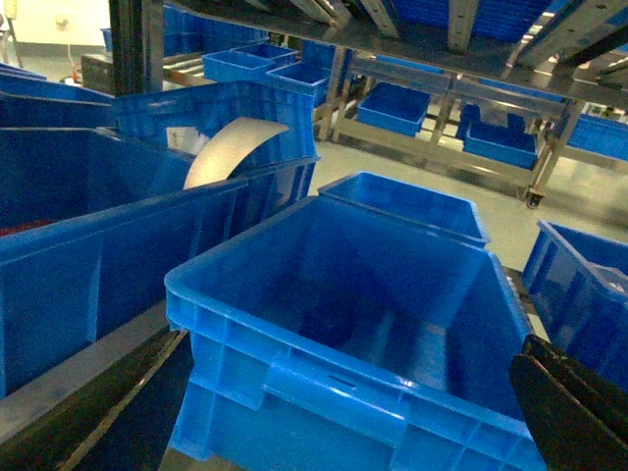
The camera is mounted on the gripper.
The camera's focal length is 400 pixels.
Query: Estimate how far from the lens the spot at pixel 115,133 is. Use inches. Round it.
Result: Its depth is about 30 inches.
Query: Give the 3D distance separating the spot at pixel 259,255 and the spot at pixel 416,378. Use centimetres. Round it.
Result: About 28 centimetres apart.
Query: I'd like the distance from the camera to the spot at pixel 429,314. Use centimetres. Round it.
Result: Looks like 68 centimetres.
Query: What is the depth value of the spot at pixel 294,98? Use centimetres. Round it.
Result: 94 centimetres.
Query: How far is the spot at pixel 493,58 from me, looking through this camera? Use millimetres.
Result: Maybe 845 millimetres.
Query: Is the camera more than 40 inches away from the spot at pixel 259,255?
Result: no
